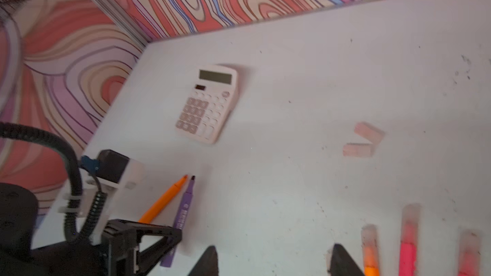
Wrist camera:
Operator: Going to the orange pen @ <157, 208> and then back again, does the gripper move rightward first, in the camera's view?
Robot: No
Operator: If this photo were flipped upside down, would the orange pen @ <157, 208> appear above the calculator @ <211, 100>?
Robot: Yes
